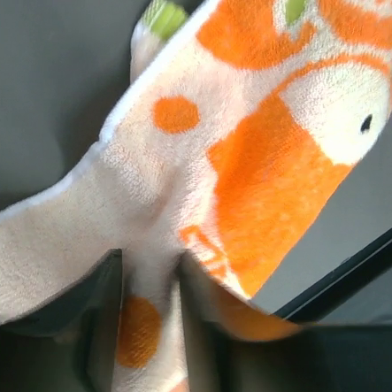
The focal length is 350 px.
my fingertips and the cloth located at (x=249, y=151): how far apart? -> Something like 6.4cm.
